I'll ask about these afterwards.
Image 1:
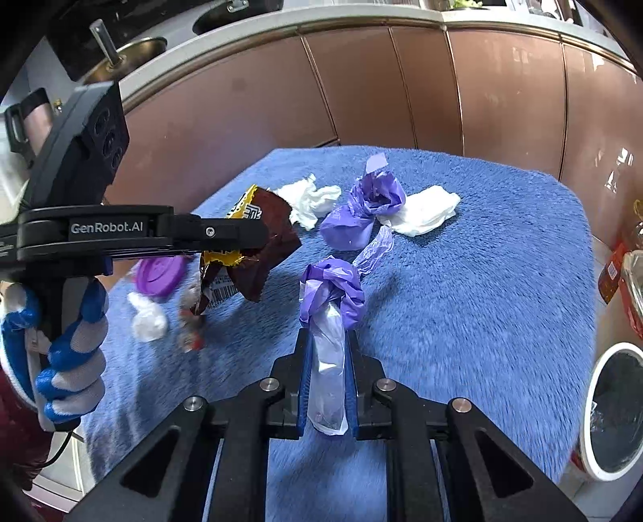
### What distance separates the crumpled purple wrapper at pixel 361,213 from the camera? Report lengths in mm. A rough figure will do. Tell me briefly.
About 197 mm from the camera.

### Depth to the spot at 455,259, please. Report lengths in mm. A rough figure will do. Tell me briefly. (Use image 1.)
It's about 168 mm away.

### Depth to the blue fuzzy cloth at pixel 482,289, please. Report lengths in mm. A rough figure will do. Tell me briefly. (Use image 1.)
Its depth is about 145 mm.

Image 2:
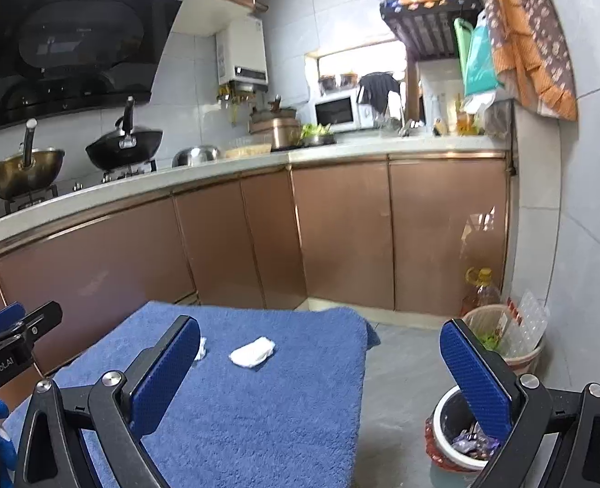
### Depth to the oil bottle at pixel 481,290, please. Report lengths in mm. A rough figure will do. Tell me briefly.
About 825 mm.

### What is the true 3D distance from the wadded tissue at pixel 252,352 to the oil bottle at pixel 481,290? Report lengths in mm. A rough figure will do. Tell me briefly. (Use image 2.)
803 mm or so.

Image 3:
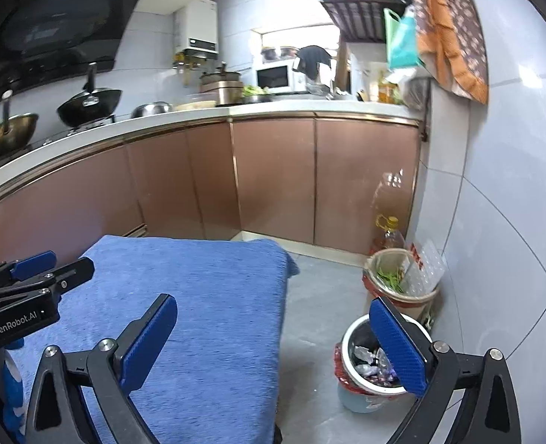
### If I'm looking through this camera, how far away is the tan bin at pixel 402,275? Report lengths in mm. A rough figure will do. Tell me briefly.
It's roughly 702 mm from the lens.

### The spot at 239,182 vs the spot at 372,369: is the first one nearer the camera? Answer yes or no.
no

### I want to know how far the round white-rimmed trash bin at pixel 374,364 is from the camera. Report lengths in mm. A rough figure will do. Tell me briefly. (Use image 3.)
It's 524 mm away.

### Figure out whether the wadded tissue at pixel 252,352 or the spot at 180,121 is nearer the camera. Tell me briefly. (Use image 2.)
Closer: the wadded tissue at pixel 252,352

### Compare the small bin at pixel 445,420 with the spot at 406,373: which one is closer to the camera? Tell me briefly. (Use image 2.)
Closer: the small bin at pixel 445,420

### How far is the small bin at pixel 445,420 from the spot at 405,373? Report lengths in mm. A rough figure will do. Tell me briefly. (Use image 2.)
I'd say 467 mm.

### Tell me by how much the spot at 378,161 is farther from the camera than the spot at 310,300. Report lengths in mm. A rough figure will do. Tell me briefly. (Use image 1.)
69 mm behind.

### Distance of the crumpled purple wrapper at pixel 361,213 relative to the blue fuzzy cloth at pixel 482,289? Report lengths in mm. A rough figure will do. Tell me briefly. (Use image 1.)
Best guess: 111 mm.

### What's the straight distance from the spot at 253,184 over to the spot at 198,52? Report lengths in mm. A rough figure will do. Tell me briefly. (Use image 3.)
Around 1088 mm.

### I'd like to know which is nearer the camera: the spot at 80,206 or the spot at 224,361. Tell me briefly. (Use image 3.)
Closer: the spot at 224,361

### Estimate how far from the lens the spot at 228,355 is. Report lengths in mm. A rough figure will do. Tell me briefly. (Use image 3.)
265 mm from the camera.

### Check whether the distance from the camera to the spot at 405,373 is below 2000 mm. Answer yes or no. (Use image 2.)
yes

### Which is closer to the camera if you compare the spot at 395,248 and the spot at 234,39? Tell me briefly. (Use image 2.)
I'd say the spot at 395,248.

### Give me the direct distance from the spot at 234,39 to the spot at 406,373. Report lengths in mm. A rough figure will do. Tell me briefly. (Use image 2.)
About 1913 mm.

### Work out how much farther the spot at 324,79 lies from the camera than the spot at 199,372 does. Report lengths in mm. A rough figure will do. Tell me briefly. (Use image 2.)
That's about 1118 mm.

